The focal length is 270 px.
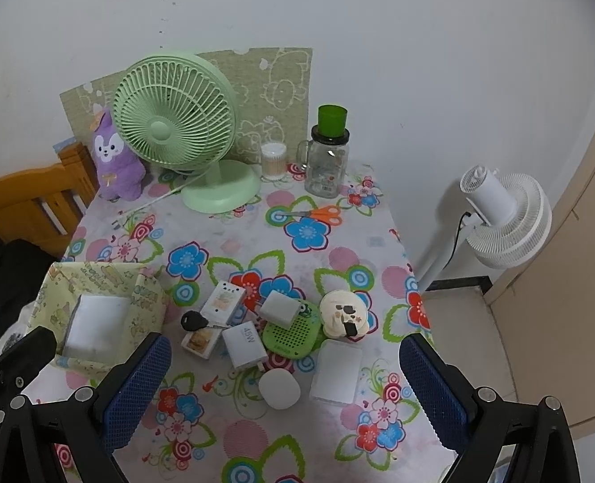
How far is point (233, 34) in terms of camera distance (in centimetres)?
41.9

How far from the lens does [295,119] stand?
583 mm

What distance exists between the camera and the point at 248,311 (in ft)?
1.305

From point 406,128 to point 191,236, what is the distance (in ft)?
1.835

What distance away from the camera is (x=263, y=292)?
42.0 cm

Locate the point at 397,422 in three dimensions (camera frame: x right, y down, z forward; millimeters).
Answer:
(138, 239, 291)

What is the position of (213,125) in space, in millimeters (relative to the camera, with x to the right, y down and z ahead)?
(-118, -169, 357)

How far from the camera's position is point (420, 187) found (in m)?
0.756

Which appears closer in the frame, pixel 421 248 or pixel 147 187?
pixel 147 187

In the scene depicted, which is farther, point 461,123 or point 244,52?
point 461,123

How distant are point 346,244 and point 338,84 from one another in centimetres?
34.7

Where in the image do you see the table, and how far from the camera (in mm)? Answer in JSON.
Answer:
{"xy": [243, 442], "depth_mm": 271}

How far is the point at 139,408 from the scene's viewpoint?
0.237 feet

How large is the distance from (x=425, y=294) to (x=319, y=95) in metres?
1.113

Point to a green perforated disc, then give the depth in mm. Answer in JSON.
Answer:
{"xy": [293, 335], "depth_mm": 367}

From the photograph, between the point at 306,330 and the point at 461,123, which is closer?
the point at 306,330

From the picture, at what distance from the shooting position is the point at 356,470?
249 millimetres

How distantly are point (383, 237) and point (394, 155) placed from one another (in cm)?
28.9

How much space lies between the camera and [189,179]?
0.577m
